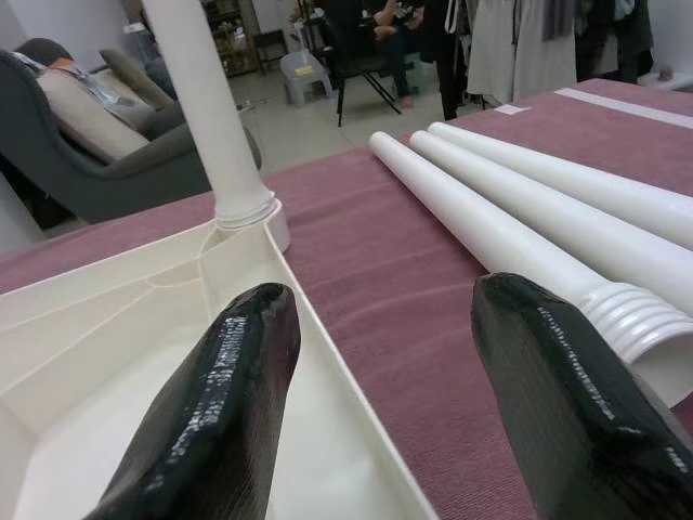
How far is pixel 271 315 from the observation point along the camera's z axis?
0.258ft

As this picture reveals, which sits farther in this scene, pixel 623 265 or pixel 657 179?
pixel 657 179

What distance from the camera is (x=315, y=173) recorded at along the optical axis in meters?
0.480

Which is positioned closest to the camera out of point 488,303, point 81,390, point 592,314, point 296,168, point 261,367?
point 261,367

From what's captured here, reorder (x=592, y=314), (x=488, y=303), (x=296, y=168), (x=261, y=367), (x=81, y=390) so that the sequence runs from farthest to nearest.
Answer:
(x=296, y=168), (x=81, y=390), (x=592, y=314), (x=488, y=303), (x=261, y=367)

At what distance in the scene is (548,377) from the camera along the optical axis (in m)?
0.065

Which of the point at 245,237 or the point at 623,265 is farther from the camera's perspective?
the point at 245,237

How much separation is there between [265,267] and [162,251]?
7.0 centimetres

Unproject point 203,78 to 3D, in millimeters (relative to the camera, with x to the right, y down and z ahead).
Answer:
(-95, -117, 283)

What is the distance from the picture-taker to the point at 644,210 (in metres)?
0.255

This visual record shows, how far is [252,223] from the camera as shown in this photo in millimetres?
321

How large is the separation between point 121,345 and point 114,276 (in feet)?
0.165

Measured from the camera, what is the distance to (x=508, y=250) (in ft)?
0.798

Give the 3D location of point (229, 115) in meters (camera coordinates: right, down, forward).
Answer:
(-0.083, -0.098, 0.298)

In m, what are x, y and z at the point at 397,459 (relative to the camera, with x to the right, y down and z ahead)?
(0.016, 0.066, 0.145)

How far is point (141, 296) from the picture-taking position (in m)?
0.282

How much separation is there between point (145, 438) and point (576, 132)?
50.4 centimetres

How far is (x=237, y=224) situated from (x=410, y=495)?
22.7cm

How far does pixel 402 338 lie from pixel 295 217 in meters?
0.196

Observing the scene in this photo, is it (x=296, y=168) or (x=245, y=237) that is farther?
(x=296, y=168)

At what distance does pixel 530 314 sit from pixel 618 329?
123 millimetres

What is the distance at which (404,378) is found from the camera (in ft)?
0.726

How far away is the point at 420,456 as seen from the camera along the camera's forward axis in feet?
0.602
